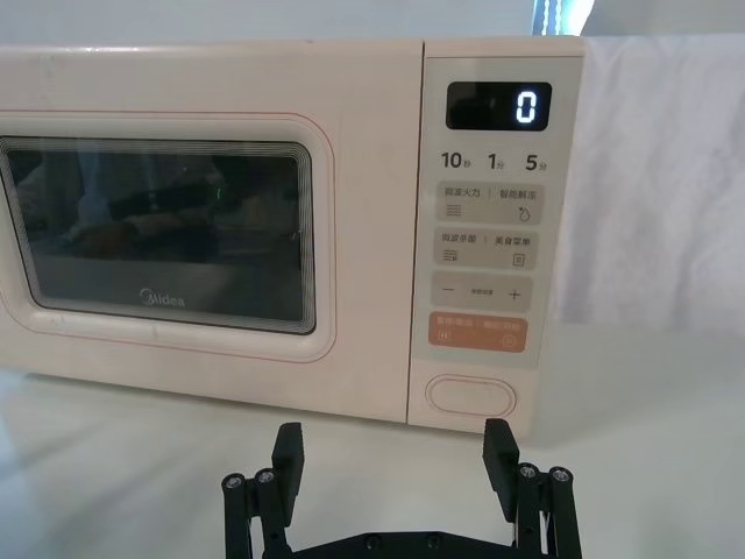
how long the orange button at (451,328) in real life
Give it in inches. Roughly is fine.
Probably 2 inches.
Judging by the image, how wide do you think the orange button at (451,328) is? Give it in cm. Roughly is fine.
That'd be about 2 centimeters.
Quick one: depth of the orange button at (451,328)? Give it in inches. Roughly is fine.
About 11 inches.
